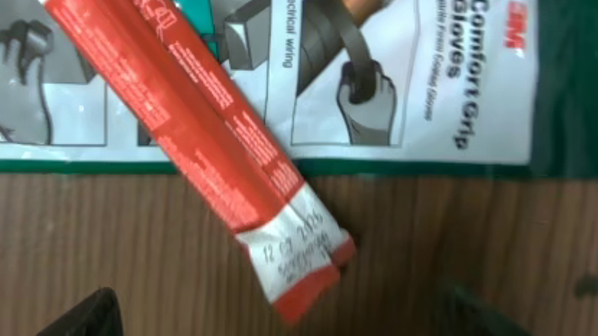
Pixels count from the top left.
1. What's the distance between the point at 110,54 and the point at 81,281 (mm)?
72
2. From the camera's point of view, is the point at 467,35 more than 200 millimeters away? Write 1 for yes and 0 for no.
0
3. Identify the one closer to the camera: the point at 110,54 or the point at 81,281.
point at 110,54
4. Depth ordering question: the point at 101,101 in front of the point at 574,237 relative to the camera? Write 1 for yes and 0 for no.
1
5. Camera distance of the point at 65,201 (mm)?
139
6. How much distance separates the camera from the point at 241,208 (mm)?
133
